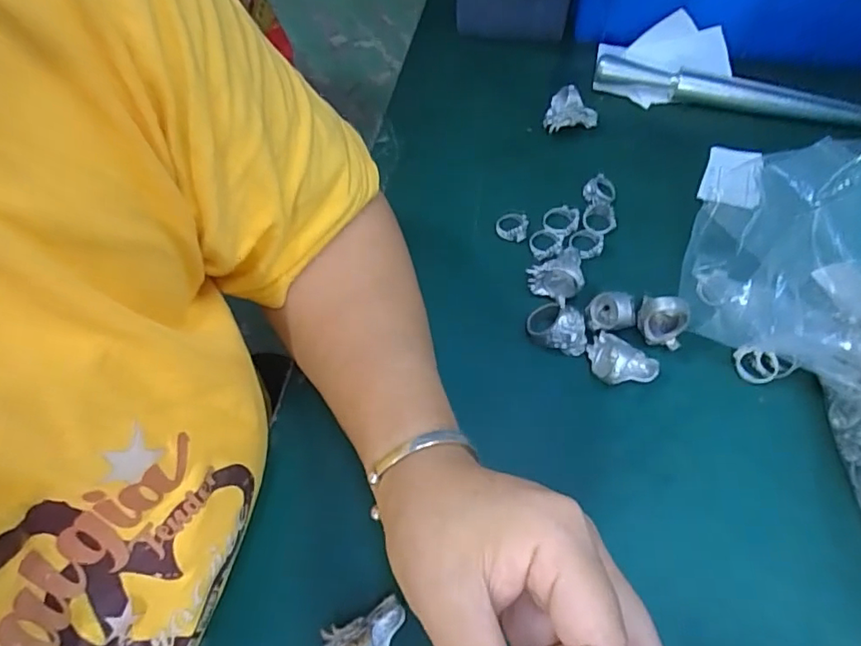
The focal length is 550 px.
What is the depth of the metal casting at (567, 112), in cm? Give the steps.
Endpoints: (543, 118), (598, 117)
Real size ≈ 4.0 cm
Size in pixels = sqrt((598 - 543)^2 + (118 - 117)^2) = 55 px
Depth = focal length * real size / size in pixels = 550 * 4.0 / 55 = 40.0 cm
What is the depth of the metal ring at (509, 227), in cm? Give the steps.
Endpoints: (494, 227), (528, 227)
Real size ≈ 2.3 cm
Size in pixels = 528 - 494 = 34 px
Depth = focal length * real size / size in pixels = 550 * 2.3 / 34 = 37.2 cm
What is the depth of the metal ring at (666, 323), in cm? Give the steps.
Endpoints: (670, 296), (670, 350)
Real size ≈ 3.2 cm
Size in pixels = 350 - 296 = 54 px
Depth = focal length * real size / size in pixels = 550 * 3.2 / 54 = 32.6 cm
